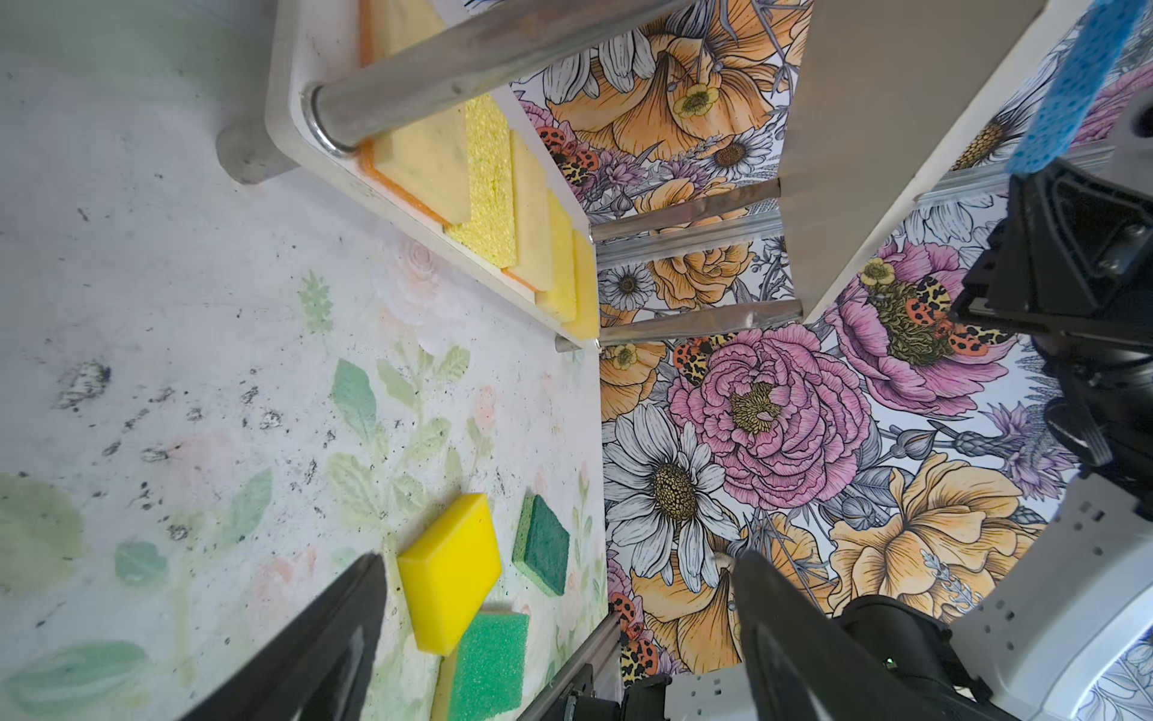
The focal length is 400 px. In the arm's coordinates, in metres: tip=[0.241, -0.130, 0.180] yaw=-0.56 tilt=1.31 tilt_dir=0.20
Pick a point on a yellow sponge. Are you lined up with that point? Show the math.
Yellow sponge: at (450, 566)
Going straight down, the gripper lands at: (131, 534)
Offset right in the image: about 0.174 m
Offset up in the image: about -0.043 m
Image right, in the arm's axes = (cos(yaw), sin(yaw)) = (cos(-0.56), sin(-0.56)) = (0.847, -0.531)
Image up, in the arm's axes = (-sin(yaw), cos(yaw)) = (0.531, 0.847)
Move = offset right * image right + offset up * image up = 0.174 * (0.847, -0.531) + (-0.043) * (0.531, 0.847) = (0.125, -0.129) m
Goal = tip + move = (0.241, -0.130) + (0.125, -0.129) = (0.366, -0.259) m
Distance to move = sqrt(0.125^2 + (-0.129)^2) = 0.180 m
Lined up (within 0.02 m)? 0.180 >= 0.02, so no
